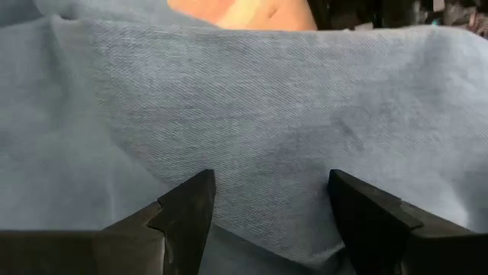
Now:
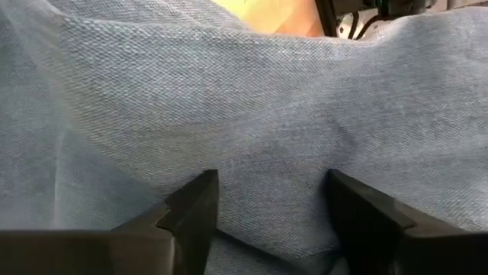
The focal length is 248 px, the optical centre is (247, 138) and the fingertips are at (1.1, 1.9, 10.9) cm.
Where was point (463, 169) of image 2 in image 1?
[440, 179]
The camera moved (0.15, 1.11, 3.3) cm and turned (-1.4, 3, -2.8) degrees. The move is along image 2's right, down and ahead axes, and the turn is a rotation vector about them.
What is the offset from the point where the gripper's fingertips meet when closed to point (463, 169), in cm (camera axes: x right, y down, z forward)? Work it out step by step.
Same point in image 1: (440, 179)
Lens distortion: small
Corrected for the turn = (440, 179) rotated by (1.4, -3, 2.8) degrees = (417, 180)
Disparity in x = 417 − 463 = -46 px
Pixels from centre = 417 − 247 = 170 px
Depth = (focal length × move right − pixels from centre × move ahead) ÷ disparity = (248 × 0.15 − 170 × 3.3) ÷ (-46) = (37.2 − 561) ÷ (-46) = -523.8 ÷ (-46) = 11.4 cm
Right of the camera ≈ 10.1 cm
Down from the camera ≈ 1.4 cm
Offset = (right, down, depth) − fingertips = (10.1, 1.4, 11.4) − (1.1, 1.9, 10.9) = (9.0, -0.5, 0.5) cm
Between the fingers? no
